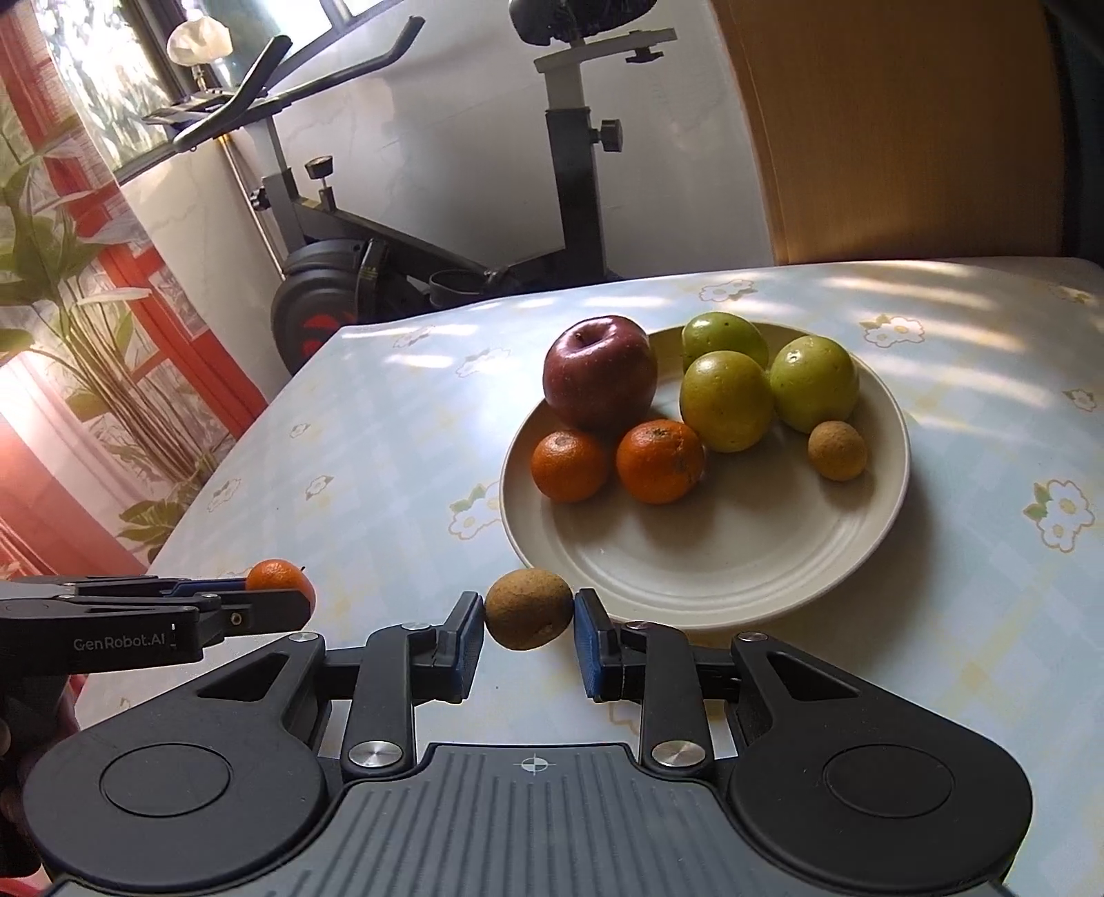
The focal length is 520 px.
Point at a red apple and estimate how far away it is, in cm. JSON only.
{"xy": [599, 368], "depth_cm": 24.4}
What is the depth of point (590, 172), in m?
0.67
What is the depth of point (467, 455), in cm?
33.1
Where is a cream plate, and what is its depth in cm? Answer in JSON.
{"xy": [764, 534], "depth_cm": 20.5}
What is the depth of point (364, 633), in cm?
25.7
